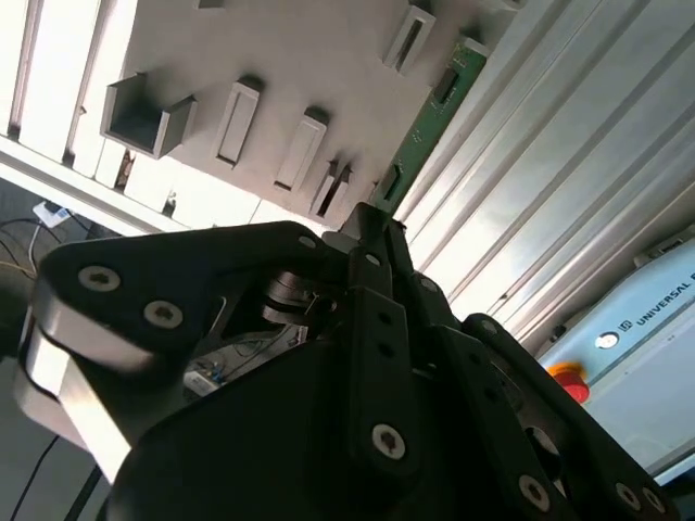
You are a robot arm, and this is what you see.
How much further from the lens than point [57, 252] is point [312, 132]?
Looks like 210 mm.

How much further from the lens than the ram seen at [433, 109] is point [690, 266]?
Looks like 139 mm.

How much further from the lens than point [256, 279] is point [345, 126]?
Looks like 186 mm.

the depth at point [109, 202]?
Estimated at 339 mm.

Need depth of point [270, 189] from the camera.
I'd say 318 mm.

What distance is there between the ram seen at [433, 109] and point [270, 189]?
Best guess: 178 mm.

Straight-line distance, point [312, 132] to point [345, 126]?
Around 24 mm, point to point.

